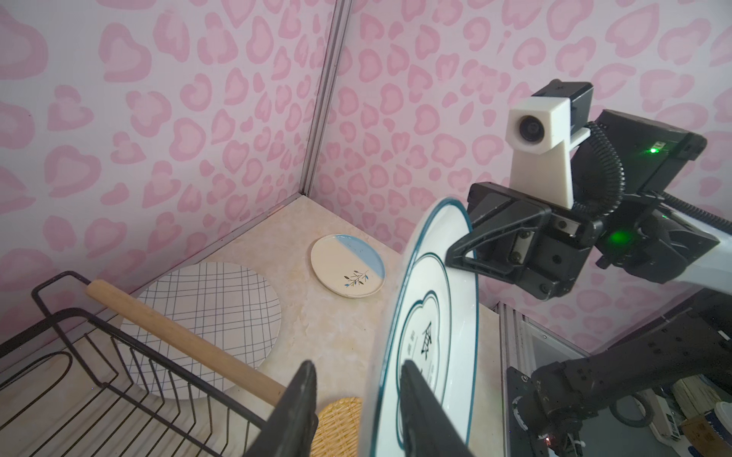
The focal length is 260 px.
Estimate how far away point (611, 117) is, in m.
0.226
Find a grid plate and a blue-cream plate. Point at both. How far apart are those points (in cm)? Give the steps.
Grid plate: at (210, 316), depth ≈ 47.9 cm
Blue-cream plate: at (348, 265), depth ≈ 69.0 cm
Offset across the image ≈ 25.9 cm
Depth offset = 69.0 - 47.9 = 21.1 cm
Total distance = sqrt(offset across the image^2 + depth offset^2) = sqrt(25.9^2 + 21.1^2) = 33.4 cm
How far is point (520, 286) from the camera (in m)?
0.220
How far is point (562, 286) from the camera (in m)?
0.204
